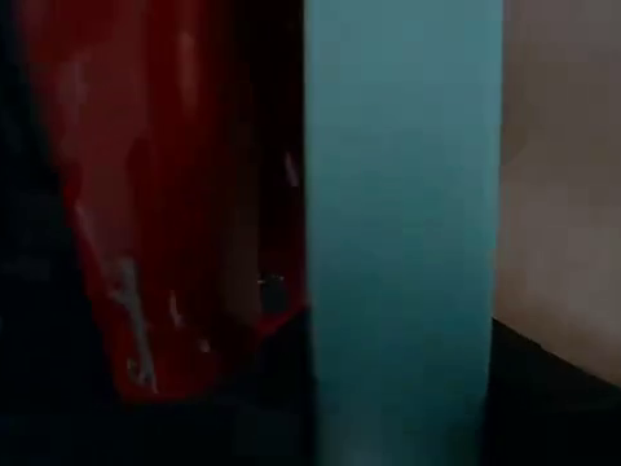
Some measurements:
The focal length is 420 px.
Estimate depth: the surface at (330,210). Looks like 6.5cm.
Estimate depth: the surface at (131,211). Looks like 7.8cm.
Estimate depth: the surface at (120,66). Looks like 6.9cm.
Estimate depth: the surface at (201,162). Looks like 7.7cm.
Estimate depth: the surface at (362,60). Looks like 6.2cm.
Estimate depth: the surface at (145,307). Looks like 8.4cm.
